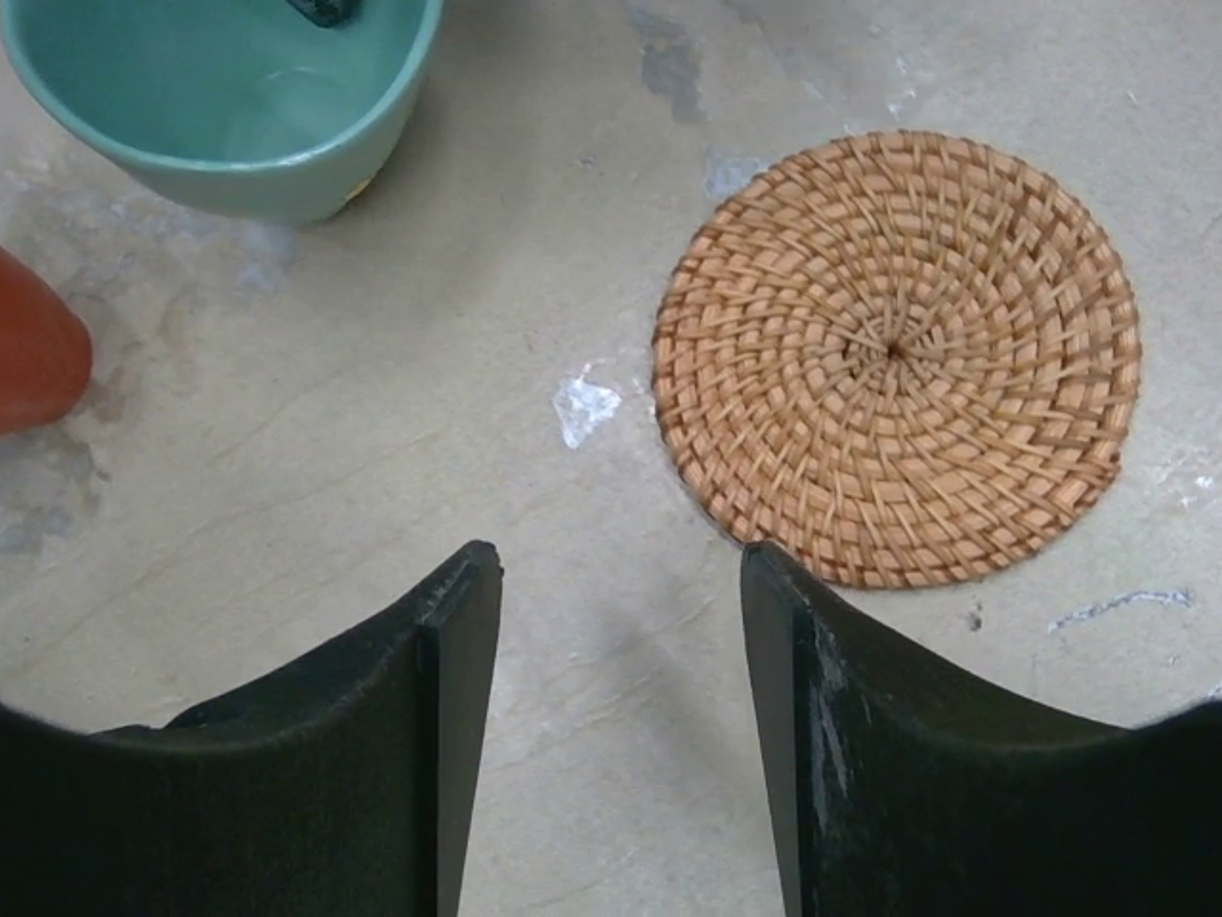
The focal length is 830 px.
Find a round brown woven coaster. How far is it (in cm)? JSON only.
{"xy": [896, 344], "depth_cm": 18.7}
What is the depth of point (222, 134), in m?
0.22
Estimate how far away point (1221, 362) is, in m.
0.18
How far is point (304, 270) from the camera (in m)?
0.23
